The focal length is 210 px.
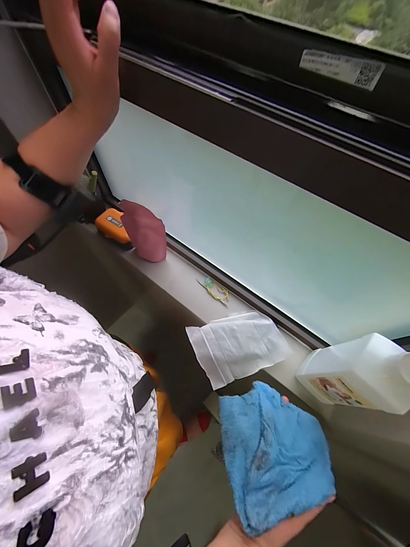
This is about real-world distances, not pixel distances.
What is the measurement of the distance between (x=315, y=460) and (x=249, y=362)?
0.605ft

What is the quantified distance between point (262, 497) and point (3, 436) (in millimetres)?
345

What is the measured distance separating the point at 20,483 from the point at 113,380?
0.336 ft

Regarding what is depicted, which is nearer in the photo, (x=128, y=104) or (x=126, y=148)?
(x=128, y=104)

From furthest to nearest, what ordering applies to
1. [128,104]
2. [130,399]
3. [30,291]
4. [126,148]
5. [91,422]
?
[126,148] → [128,104] → [130,399] → [30,291] → [91,422]

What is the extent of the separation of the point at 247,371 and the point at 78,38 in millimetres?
578

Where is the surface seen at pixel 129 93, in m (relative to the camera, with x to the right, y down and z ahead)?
(-0.105, -0.249, 0.290)

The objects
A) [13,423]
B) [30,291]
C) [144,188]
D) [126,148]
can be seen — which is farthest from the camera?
[144,188]

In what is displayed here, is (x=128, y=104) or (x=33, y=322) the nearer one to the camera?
(x=33, y=322)

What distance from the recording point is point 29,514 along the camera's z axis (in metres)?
0.130

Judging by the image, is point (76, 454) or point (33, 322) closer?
point (76, 454)

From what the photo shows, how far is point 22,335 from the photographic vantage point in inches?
7.02

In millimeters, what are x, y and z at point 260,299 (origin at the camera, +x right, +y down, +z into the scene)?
(136, 64, 516)

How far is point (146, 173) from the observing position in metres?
0.516

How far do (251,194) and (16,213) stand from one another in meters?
0.468

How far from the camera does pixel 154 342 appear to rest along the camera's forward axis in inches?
54.96

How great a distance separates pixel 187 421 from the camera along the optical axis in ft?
3.854

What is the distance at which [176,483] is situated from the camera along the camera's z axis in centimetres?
107.6

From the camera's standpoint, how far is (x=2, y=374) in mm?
152

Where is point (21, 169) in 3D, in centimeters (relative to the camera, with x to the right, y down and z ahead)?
(-25.1, -14.1, 28.8)

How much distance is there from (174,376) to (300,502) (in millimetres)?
1133

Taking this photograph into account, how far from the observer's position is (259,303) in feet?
1.692

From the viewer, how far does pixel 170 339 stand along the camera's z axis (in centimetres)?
139.6
